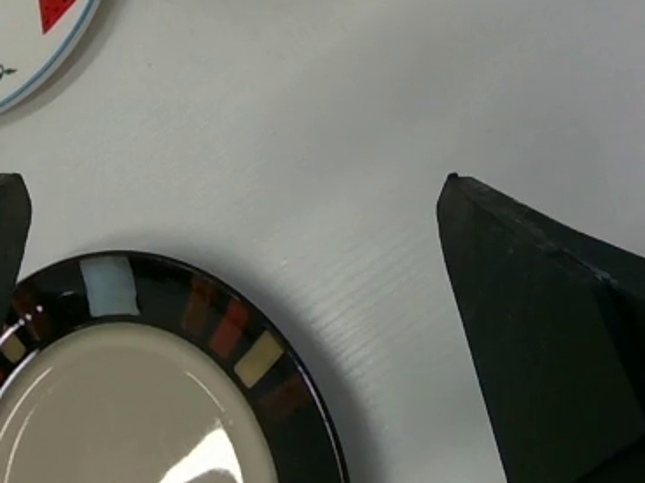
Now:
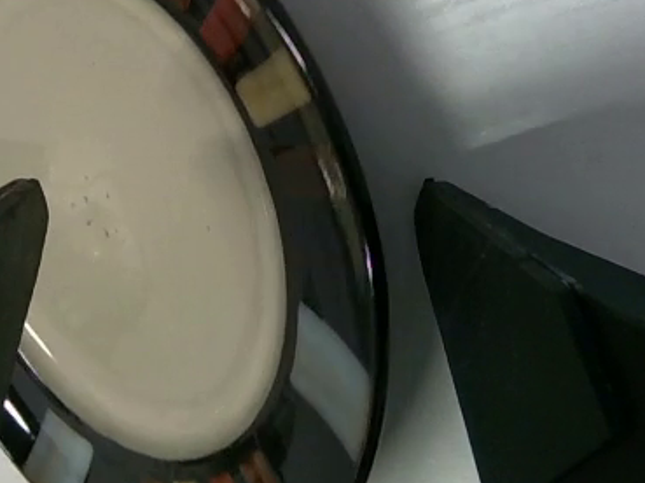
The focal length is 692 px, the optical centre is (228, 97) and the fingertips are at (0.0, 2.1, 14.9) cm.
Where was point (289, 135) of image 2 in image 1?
[271, 382]
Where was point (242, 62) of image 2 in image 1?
[239, 350]
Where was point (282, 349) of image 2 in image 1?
out of view
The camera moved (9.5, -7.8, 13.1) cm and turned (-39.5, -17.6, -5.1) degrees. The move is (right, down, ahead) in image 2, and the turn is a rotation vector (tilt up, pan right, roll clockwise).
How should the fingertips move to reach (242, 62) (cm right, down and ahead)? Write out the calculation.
In image 1: (239, 350)
Lens distortion: small
Corrected for the turn = (239, 350) rotated by (39.5, 17.6, 5.1) degrees = (467, -140)
Parallax in x = 467 - 242 = 225 px
Pixels from centre = 467 - 228 = 239 px
Depth = (focal length · move right - pixels from centre · move ahead) / parallax = (692 · 9.5 - 239 · 13.1) / 225 = (6574 - 3130.9) / 225 = 3443.1 / 225 = 15.3 cm
Right of the camera = (x - centre x) · depth / focal length = (242 - 228) · 15.3 / 692 = 0.3 cm
Down from the camera = (y - centre y) · depth / focal length = (62 - 97) · 15.3 / 692 = -0.8 cm
From the fingertips = (right, down, depth) - fingertips = (0.3, -0.8, 15.3) - (0.0, 2.1, 14.9) = (0.3, -2.9, 0.4) cm
Would closing now pinch that exact spot? no
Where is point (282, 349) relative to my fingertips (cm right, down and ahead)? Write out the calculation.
In image 1: out of view, so can't triangulate
Estimated depth ≈ 17.0 cm
Right of the camera = (x - centre x) · depth / focal length = (282 - 228) · 17.0 / 692 = 1.3 cm
Down from the camera = (y - centre y) · depth / focal length = (349 - 97) · 17.0 / 692 = 6.2 cm
From the fingertips = (right, down, depth) - fingertips = (1.3, 6.2, 17.0) - (0.0, 2.1, 14.9) = (1.3, 4.1, 2.1) cm
Would closing now pinch that exact spot? no
